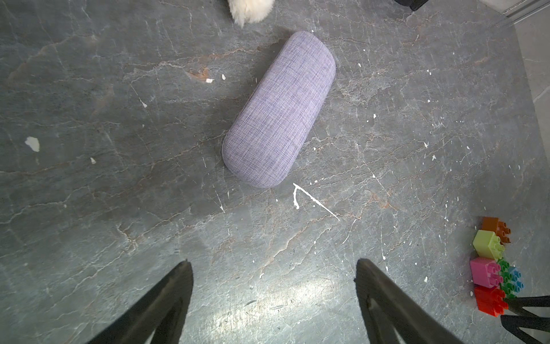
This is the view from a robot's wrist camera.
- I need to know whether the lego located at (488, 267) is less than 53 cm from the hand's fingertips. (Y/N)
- Y.
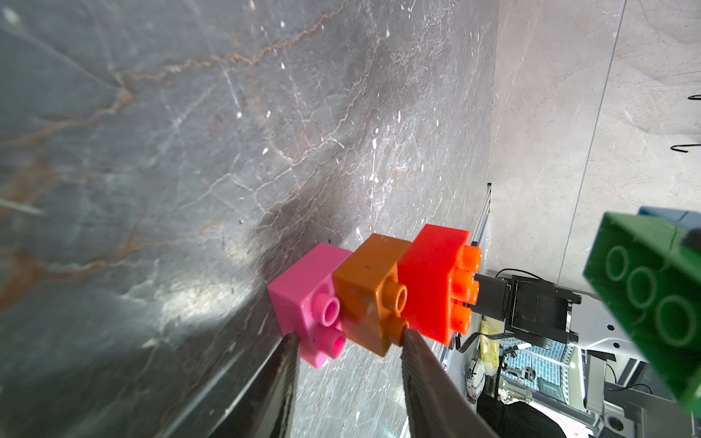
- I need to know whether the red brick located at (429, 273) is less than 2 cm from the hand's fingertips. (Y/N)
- N.
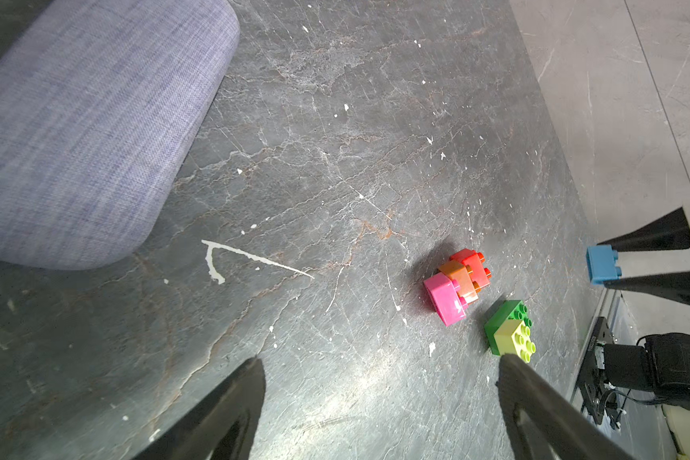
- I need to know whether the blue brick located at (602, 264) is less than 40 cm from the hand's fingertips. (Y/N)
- Y.
